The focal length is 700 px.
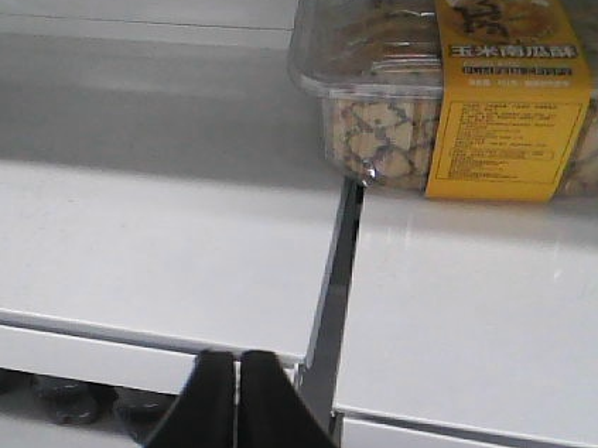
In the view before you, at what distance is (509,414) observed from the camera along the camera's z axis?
0.313m

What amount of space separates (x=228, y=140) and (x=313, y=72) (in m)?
0.119

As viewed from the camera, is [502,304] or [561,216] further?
[561,216]

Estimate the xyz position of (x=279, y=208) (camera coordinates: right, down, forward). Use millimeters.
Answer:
(-12, -9, 428)

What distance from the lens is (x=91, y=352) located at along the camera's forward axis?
357 mm

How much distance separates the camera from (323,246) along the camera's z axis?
1.313 ft

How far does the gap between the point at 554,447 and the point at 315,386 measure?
0.105 m

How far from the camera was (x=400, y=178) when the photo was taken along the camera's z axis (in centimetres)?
43.1

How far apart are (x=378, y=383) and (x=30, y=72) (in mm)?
422

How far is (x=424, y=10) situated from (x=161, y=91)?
21.8cm

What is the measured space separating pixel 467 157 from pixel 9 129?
33.4cm

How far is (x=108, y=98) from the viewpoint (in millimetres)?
543

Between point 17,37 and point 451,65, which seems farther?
point 17,37

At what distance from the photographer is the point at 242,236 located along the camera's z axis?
1.341ft

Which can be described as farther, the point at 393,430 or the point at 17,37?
the point at 17,37

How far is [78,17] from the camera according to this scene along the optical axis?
0.636 meters

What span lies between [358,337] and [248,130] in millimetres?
207

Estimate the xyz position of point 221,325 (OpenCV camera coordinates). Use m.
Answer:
(-0.040, 0.053, 0.355)

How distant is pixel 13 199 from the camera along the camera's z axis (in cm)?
44.1

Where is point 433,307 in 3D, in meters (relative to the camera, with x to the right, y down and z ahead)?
(0.068, 0.043, 0.362)

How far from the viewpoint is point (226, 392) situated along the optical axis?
0.098m

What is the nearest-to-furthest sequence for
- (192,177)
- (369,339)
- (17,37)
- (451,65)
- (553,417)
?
(553,417) → (369,339) → (451,65) → (192,177) → (17,37)

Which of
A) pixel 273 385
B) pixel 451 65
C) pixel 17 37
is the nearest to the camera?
pixel 273 385
